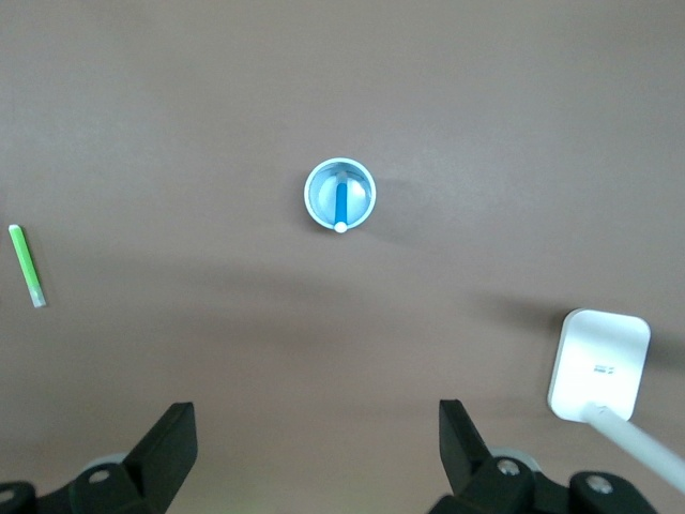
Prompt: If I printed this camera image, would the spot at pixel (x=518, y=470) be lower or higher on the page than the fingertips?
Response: lower

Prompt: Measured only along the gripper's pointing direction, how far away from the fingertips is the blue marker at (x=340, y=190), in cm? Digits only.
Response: 39.2

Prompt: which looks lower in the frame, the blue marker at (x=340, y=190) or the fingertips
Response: the fingertips

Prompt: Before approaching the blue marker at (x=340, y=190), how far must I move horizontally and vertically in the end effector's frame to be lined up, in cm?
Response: 0.9 right, then 10.5 up

